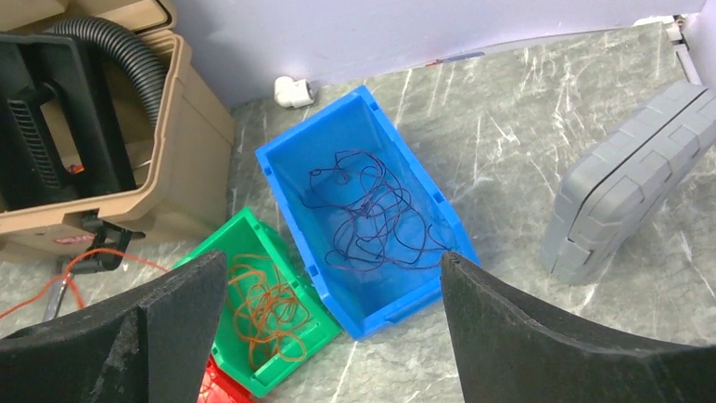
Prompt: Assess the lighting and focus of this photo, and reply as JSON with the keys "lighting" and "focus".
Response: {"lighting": "bright and fairly even", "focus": "mostly clear, with slight softness"}

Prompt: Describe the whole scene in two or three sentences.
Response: Open plastic bins in blue, green and red sit on a grey, marble-patterned surface, with dark tangled cord in the blue one and orange cord in the green one. An open tan case holding a black object and a ribbed hose is on the left, and a closed grey case stands on the right. Two dark gripper fingers reach in from the bottom of the view, and a pale panel runs along the back.

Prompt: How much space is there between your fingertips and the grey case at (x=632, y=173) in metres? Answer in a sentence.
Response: From the fingertips, the distance to the grey case at (x=632, y=173) comes to 0.228 meters.

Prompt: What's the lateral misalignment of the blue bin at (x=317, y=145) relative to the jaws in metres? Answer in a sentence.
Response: The side-to-side move that centers the gripper on the blue bin at (x=317, y=145) is 0.032 meters to the left.

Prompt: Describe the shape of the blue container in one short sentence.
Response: It is an open-topped rectangular box with straight sides.

